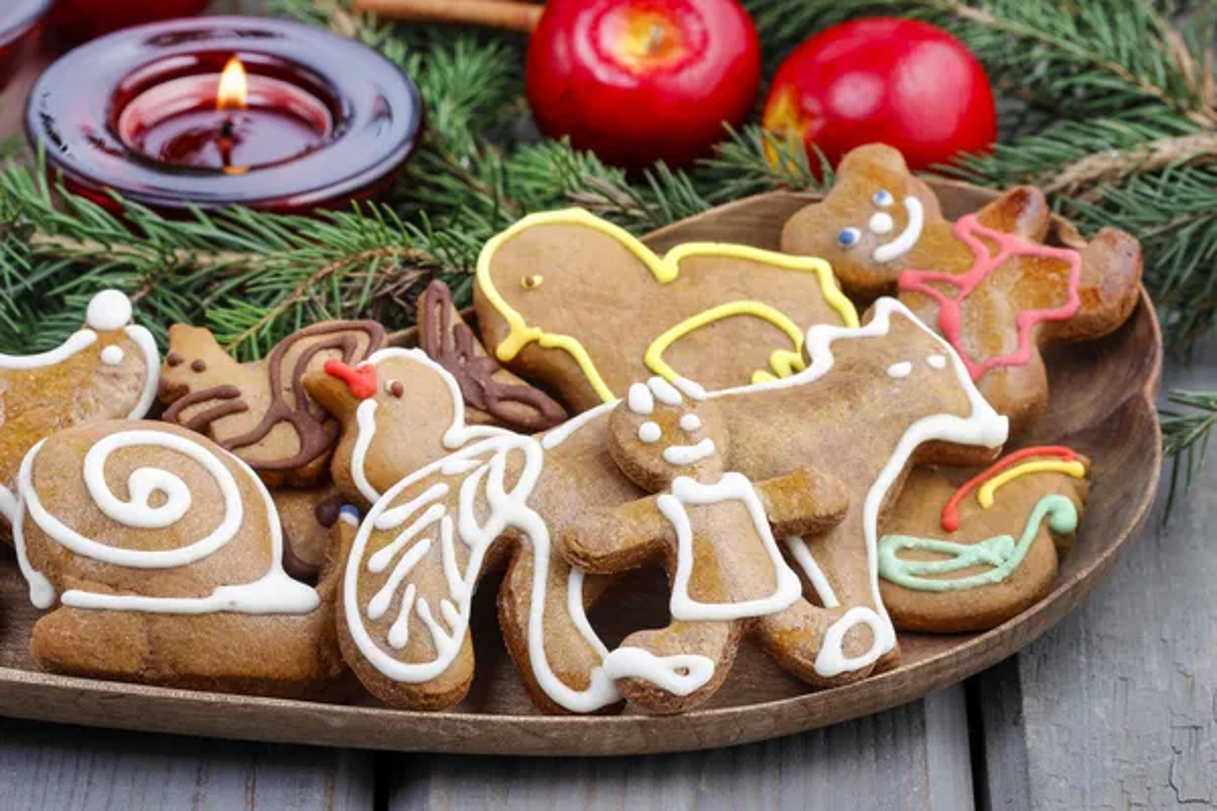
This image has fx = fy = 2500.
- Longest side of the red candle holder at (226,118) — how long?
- 10.7 centimeters
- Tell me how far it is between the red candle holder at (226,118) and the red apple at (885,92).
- 18.0 centimeters
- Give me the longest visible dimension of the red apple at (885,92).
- 6.0 centimeters
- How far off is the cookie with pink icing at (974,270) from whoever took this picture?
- 62.2 centimeters
